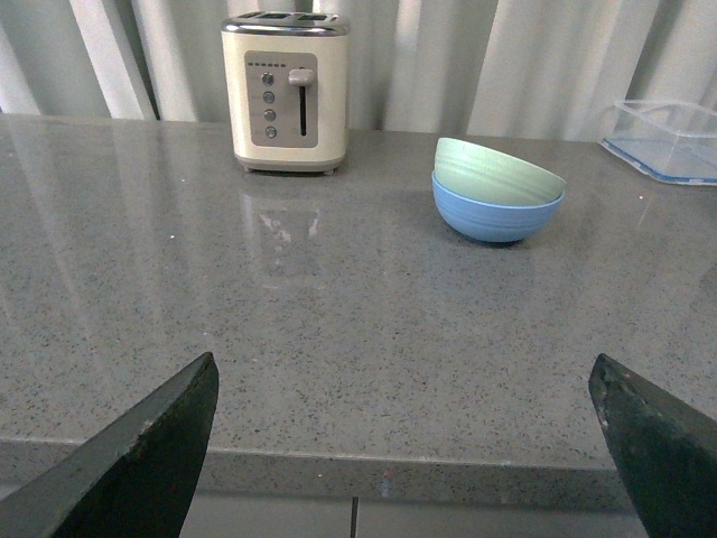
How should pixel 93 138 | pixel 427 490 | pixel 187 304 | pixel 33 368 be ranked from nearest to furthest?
pixel 427 490 → pixel 33 368 → pixel 187 304 → pixel 93 138

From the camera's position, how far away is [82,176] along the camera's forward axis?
1.962ft

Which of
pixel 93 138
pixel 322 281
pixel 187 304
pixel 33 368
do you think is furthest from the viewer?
pixel 93 138

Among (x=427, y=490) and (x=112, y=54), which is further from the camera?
(x=112, y=54)

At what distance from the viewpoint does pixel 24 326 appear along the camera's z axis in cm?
33.3

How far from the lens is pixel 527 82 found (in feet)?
2.563

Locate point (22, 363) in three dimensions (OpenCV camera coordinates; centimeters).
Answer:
(-22.7, 6.0, 30.0)

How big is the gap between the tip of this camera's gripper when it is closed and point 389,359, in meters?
0.220

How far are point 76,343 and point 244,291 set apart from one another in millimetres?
128

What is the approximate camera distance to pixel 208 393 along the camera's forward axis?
95 mm

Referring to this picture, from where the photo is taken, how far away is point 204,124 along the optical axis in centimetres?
84.0

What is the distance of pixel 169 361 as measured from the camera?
12.11 inches

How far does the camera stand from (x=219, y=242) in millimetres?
454

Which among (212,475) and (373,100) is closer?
(212,475)

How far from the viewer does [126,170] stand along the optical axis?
0.621 m

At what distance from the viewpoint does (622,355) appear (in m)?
0.329

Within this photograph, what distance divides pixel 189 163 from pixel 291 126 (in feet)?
0.645

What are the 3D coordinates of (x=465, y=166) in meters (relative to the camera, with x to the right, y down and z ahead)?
(0.116, -0.118, 0.484)

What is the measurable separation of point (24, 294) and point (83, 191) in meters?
0.232

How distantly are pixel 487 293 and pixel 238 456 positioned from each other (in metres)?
0.246

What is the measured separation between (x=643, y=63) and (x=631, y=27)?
85 mm

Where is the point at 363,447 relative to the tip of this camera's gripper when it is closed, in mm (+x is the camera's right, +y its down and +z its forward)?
(-6, 77, 153)

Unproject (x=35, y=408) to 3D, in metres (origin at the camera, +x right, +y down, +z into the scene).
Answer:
(-0.196, 0.081, 0.269)

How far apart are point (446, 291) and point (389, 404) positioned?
14.1 cm

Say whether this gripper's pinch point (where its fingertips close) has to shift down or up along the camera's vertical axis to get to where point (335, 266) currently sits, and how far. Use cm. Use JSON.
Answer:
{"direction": "up", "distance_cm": 3.0}

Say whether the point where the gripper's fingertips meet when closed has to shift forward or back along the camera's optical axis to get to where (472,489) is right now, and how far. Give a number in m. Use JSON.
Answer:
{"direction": "forward", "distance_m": 0.156}

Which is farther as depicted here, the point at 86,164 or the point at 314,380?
the point at 86,164
